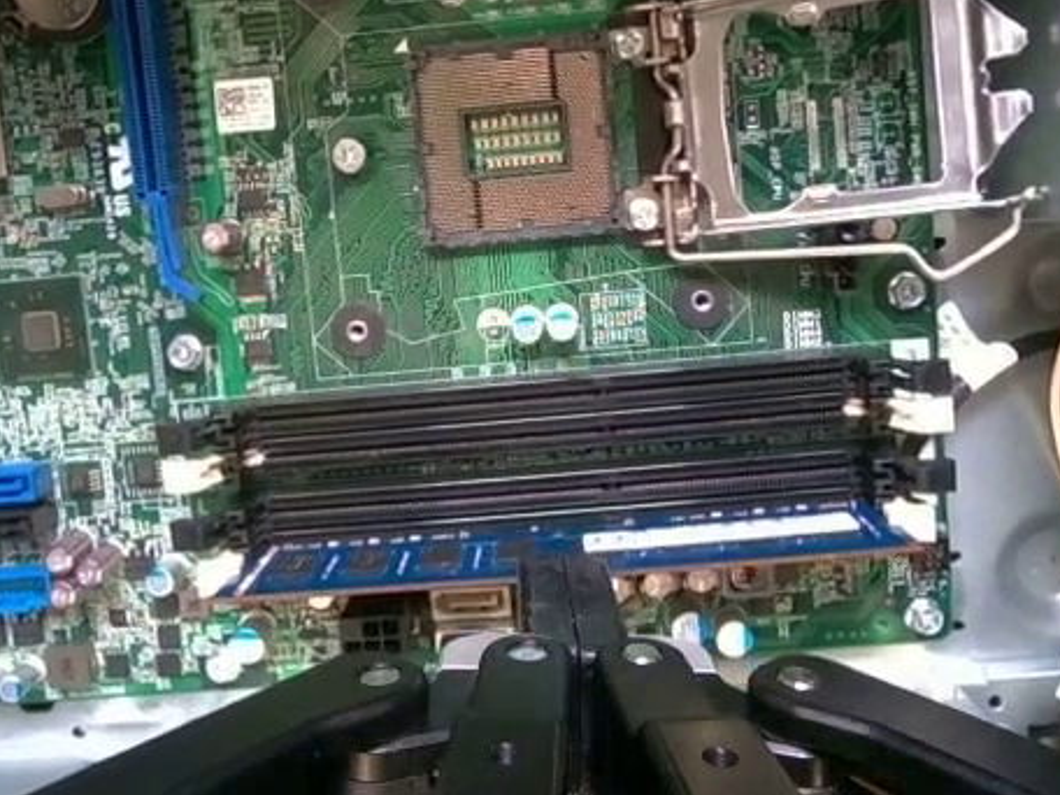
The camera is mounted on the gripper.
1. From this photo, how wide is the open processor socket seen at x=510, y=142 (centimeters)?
~4.1 cm
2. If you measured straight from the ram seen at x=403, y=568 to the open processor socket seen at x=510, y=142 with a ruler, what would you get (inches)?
~3.6 in
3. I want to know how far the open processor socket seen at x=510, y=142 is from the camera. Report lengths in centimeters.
~19.7 cm
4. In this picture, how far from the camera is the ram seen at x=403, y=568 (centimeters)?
~18.8 cm
